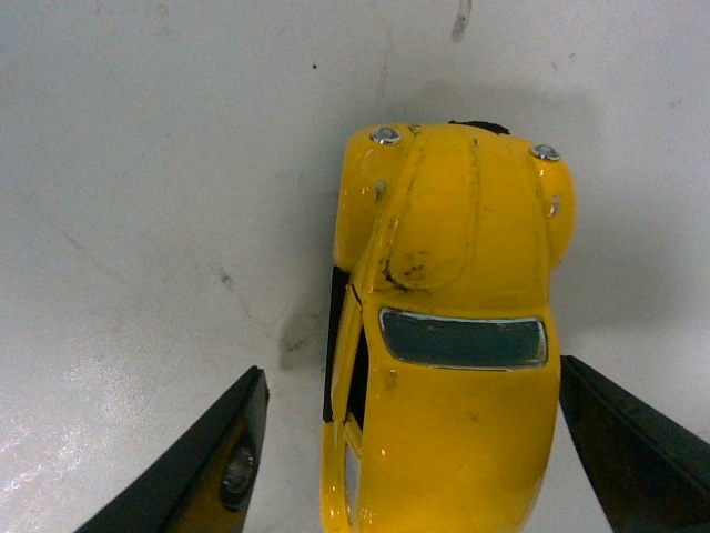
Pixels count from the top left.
Prompt: Find how much the little glossy yellow beetle toy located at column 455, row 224 is above or below the end effector axis, per the wrist camera.
A. 3.9 cm down
B. 3.9 cm up
Response: B.

Prompt: How much lateral travel brings the tool tip in line with the little glossy yellow beetle toy?
Response: 0.9 cm right

Prompt: Please report the distance between the lens and the little glossy yellow beetle toy.
A. 7.6 cm
B. 4.2 cm
C. 13.9 cm
D. 2.3 cm
Response: A.

